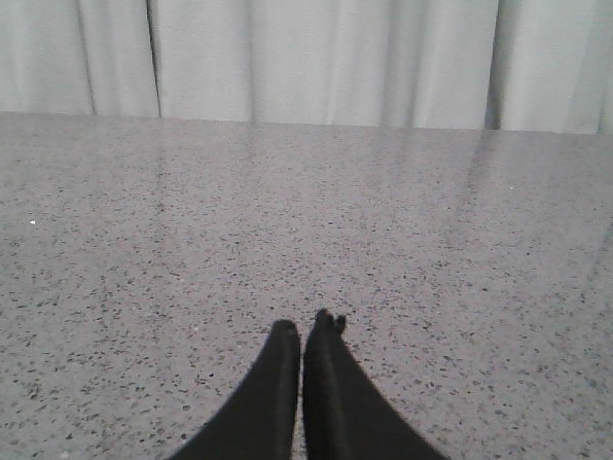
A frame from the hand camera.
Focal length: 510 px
Is it the case that the spot at pixel (577,121) is closer to the camera than the spot at pixel (5,271)?
no
what depth is the spot at pixel (603,224) at
Tell me briefly.
Around 40 cm.
Tell me: the spot at pixel (395,228) or the spot at pixel (39,419), which is nearer the camera? Answer in a sentence.
The spot at pixel (39,419) sits closer.
Which of the two, the spot at pixel (367,20) or the spot at pixel (374,426), is further from the camera? Answer in a sentence.
The spot at pixel (367,20) is deeper.
distance the spot at pixel (603,224) and the spot at pixel (39,419)
Tell me briefly.
Close to 39 cm.
